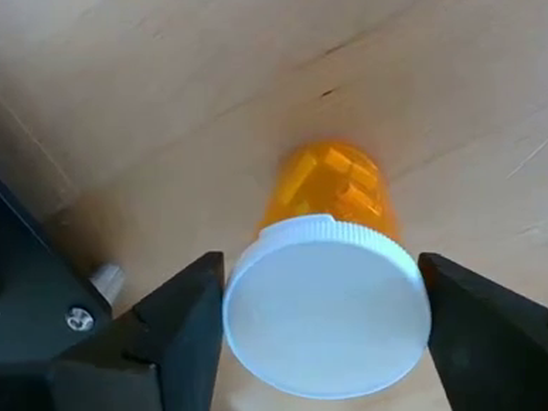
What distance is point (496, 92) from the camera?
0.14 meters

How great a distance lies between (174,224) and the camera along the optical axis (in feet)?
0.56

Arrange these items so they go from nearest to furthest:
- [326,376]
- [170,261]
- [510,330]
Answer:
1. [510,330]
2. [326,376]
3. [170,261]

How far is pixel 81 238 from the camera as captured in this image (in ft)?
0.59

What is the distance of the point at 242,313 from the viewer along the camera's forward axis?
9.8 cm

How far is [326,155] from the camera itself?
149mm

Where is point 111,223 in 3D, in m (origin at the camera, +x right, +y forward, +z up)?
(-0.062, 0.174, -0.007)

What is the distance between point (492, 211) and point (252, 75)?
9.3cm

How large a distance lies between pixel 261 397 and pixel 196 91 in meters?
0.14

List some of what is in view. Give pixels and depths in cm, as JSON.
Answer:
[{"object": "upright orange medicine bottle", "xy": [326, 292], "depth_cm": 9.4}]

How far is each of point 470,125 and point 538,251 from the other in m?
0.06

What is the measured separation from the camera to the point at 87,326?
16.2cm

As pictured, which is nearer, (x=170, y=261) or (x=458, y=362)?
(x=458, y=362)

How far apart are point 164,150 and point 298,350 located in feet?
0.29

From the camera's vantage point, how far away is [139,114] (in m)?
0.15

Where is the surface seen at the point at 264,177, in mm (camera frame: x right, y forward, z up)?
(-3, 159, 10)

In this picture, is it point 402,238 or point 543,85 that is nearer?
point 543,85

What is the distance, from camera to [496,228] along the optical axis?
0.16m
